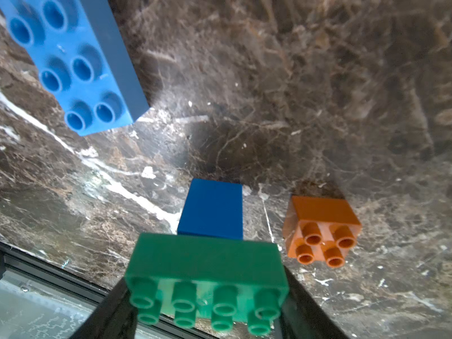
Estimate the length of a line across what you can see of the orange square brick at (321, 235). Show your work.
Real size ~ 3.6 cm
Opposite edges: (318, 260), (326, 198)
Size in the image = sqrt((326 - 318)**2 + (260 - 198)**2) = 63 px
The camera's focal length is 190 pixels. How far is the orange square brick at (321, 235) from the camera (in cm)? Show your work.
Distance = focal length * real size / size in the image = 190 * 3.6 / 63 = 10.9 cm
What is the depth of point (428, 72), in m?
0.076
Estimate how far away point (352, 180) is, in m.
0.107
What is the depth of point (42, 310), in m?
0.299
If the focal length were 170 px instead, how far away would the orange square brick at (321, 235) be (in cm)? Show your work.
Distance = focal length * real size / size in the image = 170 * 3.6 / 63 = 9.7 cm
